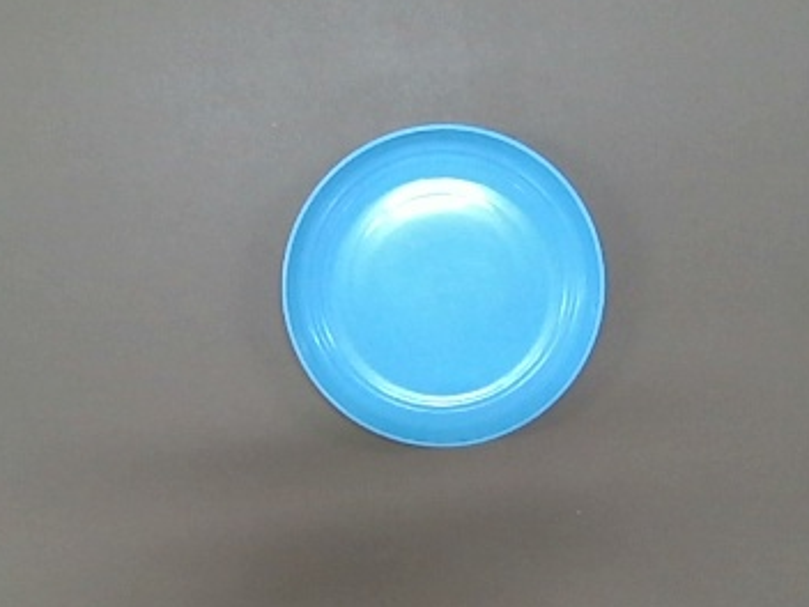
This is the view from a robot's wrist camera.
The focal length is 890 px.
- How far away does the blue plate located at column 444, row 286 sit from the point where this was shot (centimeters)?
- 56.3 centimeters
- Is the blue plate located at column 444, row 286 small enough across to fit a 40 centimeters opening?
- Yes
